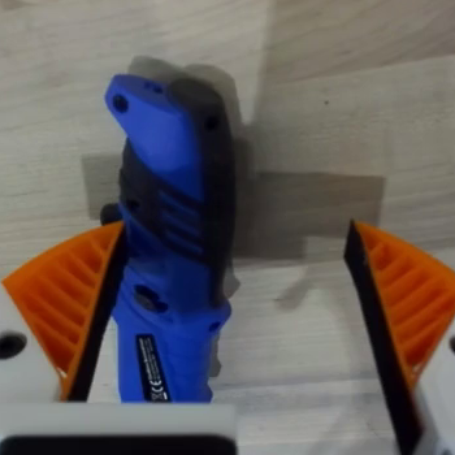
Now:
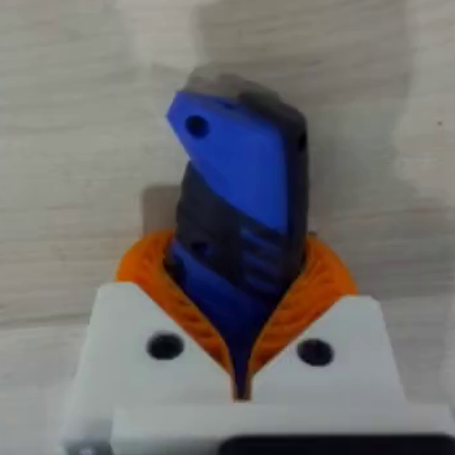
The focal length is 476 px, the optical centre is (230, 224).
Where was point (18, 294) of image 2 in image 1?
[1, 267]
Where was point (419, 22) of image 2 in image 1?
[288, 16]
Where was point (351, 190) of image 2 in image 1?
[259, 166]
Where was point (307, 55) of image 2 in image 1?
[197, 53]
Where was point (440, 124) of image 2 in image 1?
[326, 103]
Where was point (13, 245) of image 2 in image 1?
out of view
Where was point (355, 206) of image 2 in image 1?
[265, 179]
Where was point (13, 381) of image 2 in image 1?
hidden
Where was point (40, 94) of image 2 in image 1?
out of view
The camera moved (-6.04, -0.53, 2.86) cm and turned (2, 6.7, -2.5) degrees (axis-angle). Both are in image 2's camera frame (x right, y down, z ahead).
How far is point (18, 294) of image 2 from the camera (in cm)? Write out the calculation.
Same point in image 1: (1, 267)
Lens distortion: small
With the camera's turn undone = (1, 267) rotated by (-2, -6.7, 2.5) degrees = (-75, 275)
Disparity in x = -75 - 18 = -93 px
Pixels from centre = -75 - 230 = -305 px
Depth = (focal length * move right - pixels from centre * move ahead) / disparity = (476 * (-6.04) - (-305) * 2.86) / (-93) = (-2875.04 - (-872.3)) / (-93) = -2002.74 / (-93) = 21.5 cm
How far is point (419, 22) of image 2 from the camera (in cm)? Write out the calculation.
Same point in image 1: (288, 16)
Lens distortion: small
With the camera's turn undone = (288, 16) rotated by (-2, -6.7, 2.5) degrees = (240, 39)
Disparity in x = 240 - 419 = -179 px
Pixels from centre = 240 - 230 = 10 px
Depth = (focal length * move right - pixels from centre * move ahead) / disparity = (476 * (-6.04) - 10 * 2.86) / (-179) = (-2875.04 - 28.6) / (-179) = -2903.64 / (-179) = 16.2 cm
